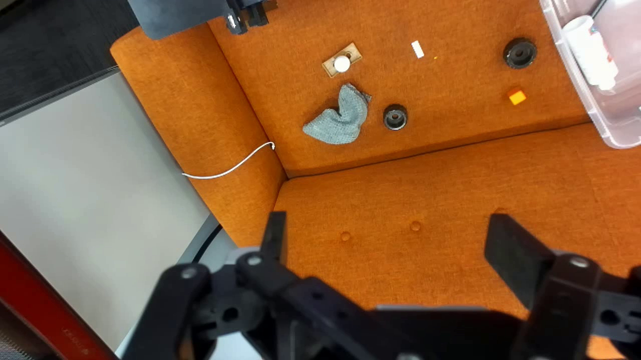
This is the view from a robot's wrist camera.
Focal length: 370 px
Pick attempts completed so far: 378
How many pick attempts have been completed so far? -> 378 pick attempts have been completed so far.
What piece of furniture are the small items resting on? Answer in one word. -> Couch
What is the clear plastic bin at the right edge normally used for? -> It is normally used for storing or carrying things.
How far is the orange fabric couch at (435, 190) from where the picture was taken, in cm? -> 88.9
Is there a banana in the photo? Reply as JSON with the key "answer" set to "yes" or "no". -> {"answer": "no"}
